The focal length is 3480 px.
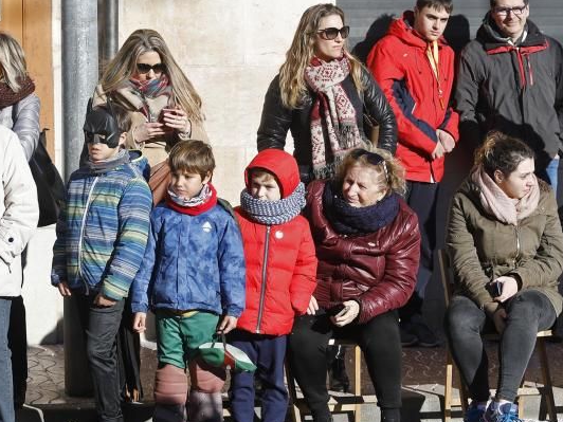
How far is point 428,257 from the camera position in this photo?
2090 centimetres

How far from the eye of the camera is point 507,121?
20394 millimetres

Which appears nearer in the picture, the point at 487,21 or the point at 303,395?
the point at 303,395

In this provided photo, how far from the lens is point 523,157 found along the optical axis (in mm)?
17630

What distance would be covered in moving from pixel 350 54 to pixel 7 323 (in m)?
3.87

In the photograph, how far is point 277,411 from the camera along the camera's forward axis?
54.1ft

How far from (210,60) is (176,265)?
5.91 m

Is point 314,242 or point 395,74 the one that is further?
point 395,74

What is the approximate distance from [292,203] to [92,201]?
1102 millimetres

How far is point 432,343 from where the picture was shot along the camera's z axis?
20.7 m

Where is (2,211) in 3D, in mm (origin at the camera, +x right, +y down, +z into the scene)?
(-1297, 0, 16197)

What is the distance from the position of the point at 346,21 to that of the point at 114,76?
15.8ft

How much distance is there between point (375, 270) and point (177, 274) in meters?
1.27

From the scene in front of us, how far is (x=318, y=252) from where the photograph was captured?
56.2 feet

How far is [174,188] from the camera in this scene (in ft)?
53.6

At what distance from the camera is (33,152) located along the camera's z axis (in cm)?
1823

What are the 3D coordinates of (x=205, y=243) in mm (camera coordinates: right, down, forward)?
(-353, 153, 16235)

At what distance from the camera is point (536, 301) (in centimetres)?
1732

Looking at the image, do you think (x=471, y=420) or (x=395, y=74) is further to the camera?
(x=395, y=74)

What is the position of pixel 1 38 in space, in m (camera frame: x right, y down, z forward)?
(-1.45, -0.90, 18.08)

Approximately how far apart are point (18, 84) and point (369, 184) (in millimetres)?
2139
